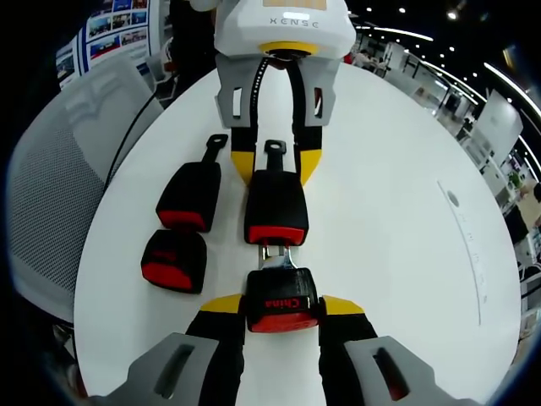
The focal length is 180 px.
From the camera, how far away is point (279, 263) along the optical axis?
143 mm

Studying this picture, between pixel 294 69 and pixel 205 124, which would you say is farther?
pixel 205 124

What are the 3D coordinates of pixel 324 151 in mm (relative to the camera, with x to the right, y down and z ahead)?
(69, -85, 245)

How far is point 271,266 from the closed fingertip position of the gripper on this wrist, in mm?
24

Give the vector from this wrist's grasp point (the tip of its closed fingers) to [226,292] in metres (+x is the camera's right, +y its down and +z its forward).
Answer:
(-0.045, 0.005, 0.007)

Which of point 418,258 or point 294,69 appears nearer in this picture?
point 294,69

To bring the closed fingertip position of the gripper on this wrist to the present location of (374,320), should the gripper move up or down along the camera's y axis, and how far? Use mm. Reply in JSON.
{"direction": "down", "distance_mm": 40}

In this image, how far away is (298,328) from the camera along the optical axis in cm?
10.6

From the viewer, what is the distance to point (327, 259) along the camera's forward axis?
157 millimetres

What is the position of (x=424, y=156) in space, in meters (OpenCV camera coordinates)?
(0.347, -0.125, 0.300)

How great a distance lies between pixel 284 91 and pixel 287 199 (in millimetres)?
371

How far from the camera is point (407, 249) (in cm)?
16.7

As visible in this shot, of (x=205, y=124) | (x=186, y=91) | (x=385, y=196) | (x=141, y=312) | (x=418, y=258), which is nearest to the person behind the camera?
(x=141, y=312)

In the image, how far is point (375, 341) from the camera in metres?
0.051

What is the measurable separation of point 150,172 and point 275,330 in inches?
9.27

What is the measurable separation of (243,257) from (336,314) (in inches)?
3.74

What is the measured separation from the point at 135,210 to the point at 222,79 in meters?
0.170

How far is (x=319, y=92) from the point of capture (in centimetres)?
12.7

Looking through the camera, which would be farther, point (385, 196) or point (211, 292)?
point (385, 196)

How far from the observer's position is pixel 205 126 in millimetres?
262

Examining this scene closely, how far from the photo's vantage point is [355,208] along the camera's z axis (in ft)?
0.631

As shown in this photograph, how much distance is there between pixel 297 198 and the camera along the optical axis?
153 millimetres

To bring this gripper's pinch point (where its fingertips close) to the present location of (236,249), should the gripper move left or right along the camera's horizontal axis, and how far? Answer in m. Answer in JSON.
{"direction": "left", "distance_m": 0.040}

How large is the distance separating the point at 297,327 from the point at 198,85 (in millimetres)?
601

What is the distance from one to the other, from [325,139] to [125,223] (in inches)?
11.94

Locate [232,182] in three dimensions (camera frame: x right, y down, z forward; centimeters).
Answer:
(-4.9, -3.2, 19.7)

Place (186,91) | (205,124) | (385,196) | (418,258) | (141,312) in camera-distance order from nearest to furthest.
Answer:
(141,312) < (418,258) < (385,196) < (205,124) < (186,91)
